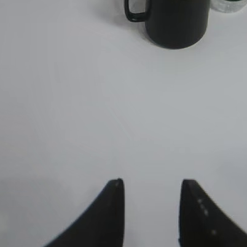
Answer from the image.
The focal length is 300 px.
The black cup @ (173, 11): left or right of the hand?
right
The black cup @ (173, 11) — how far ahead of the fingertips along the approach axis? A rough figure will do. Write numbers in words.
thirty centimetres
